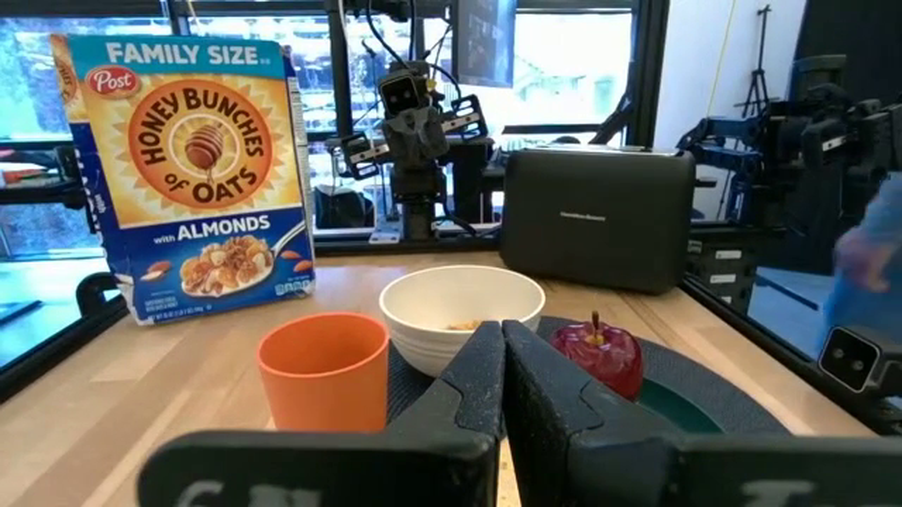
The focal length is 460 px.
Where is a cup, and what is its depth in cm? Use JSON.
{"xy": [324, 351], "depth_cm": 32.0}
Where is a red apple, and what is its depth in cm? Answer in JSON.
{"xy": [599, 345], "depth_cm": 29.8}
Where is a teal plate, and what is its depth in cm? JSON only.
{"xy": [658, 399], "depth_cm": 35.4}
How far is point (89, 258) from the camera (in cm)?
328.6
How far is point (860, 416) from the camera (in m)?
0.364
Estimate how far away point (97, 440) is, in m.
0.352
